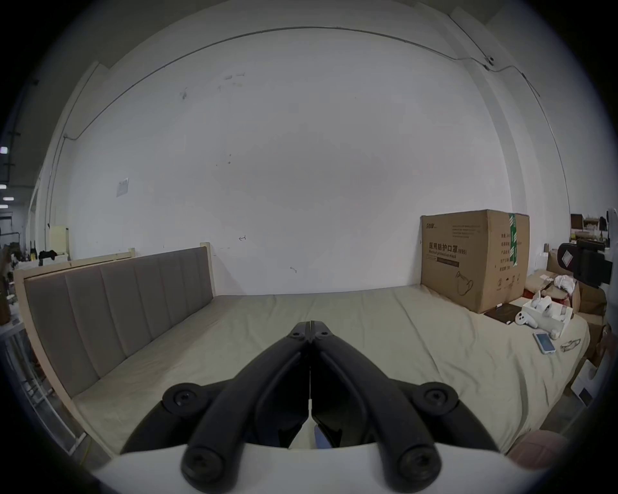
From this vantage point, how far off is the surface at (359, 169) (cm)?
113.5 cm.
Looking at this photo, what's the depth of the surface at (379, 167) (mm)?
1132 mm.
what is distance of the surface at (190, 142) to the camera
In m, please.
1.099 m.
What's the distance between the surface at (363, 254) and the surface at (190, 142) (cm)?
158.1 cm.
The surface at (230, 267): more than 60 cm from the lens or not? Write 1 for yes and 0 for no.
1
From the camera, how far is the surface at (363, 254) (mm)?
1187 mm.
